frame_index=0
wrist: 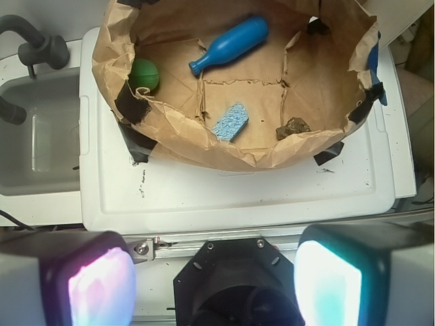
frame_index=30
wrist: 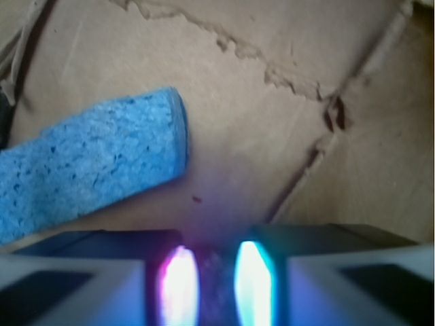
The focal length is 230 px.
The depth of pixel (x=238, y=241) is 0.09 m.
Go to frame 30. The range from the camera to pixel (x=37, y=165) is 0.07 m.
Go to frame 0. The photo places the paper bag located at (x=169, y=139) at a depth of 0.18 m.
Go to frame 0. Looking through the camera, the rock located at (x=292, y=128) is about 0.28 m away.
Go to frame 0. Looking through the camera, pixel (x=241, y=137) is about 0.29 m away.
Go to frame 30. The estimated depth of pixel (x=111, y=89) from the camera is 0.08 m.
